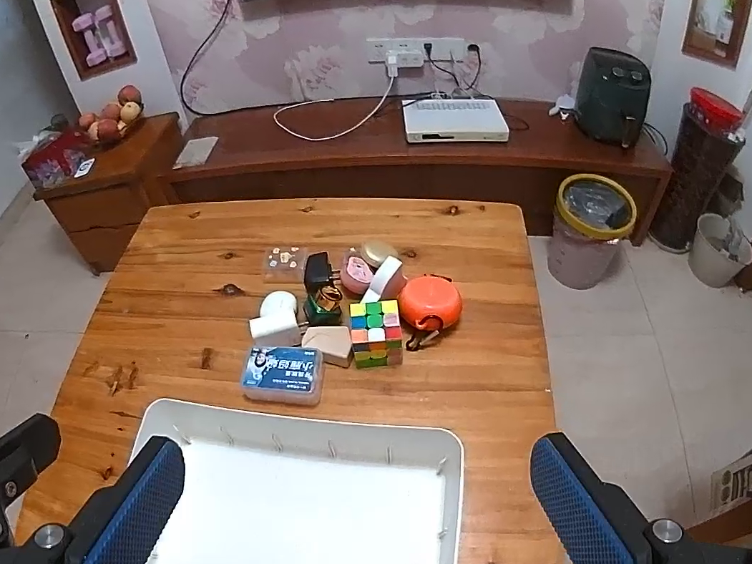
Determine whether the orange round container is wider than 30 mm.
Yep.

Which is more close to camera, the orange round container or the white tray?
The white tray.

What is the distance between the white tray at pixel column 302, row 562 and the orange round container at pixel column 429, row 301, measured point to point?
315 mm.

